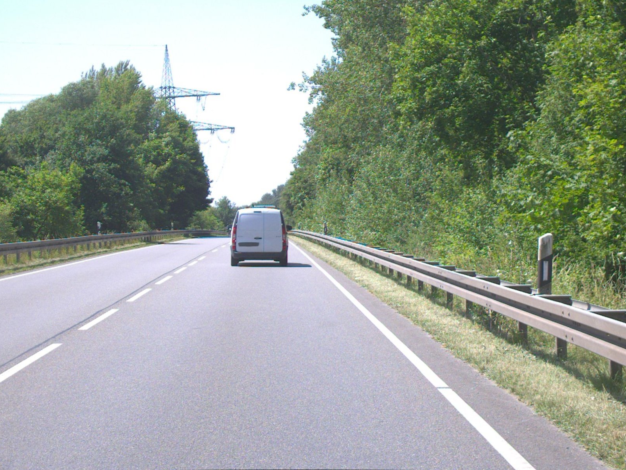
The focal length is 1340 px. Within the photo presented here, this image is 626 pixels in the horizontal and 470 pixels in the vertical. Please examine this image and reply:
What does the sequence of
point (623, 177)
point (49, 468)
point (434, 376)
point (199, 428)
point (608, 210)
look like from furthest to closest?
point (608, 210) → point (623, 177) → point (434, 376) → point (199, 428) → point (49, 468)

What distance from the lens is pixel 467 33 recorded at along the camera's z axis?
39.0 m

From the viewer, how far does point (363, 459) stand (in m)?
8.48

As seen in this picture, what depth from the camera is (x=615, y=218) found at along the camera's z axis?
23.8 m

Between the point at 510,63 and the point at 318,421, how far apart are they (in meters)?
29.7

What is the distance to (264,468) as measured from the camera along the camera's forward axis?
26.7 feet

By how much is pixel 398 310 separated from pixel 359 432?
38.8 ft

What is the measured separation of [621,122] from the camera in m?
24.5

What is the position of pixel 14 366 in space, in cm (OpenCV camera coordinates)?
(-301, 131, 1347)

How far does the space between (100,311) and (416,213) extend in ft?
94.7

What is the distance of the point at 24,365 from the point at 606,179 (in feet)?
53.6

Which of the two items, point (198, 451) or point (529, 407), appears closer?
point (198, 451)

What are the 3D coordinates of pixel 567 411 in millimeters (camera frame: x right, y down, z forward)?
(1915, 1313, 10118)

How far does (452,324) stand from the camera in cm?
1759

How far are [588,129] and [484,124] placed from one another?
10.9m

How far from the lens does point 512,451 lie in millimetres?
8681

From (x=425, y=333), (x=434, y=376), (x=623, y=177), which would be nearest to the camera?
(x=434, y=376)

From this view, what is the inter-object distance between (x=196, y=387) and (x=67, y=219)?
51.0 meters

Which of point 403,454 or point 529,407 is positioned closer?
point 403,454

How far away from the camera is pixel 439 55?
39444mm

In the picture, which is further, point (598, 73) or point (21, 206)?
point (21, 206)

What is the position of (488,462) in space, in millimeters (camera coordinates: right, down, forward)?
(1083, 1388, 8277)

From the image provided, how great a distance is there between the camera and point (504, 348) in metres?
14.3
